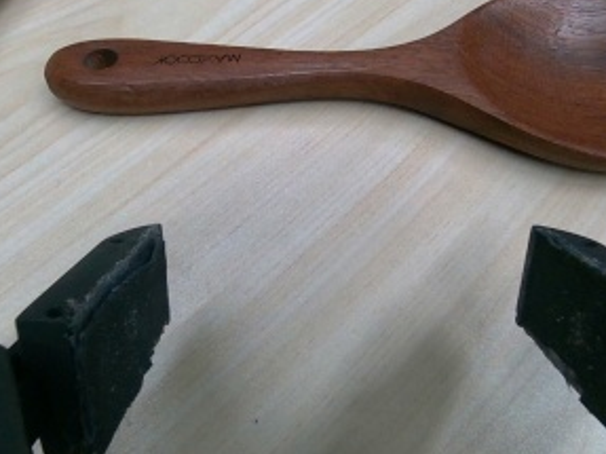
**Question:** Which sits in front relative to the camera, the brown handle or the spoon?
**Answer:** brown handle

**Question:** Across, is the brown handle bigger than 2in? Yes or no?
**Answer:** no

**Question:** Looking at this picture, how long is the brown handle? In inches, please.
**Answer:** 4.0

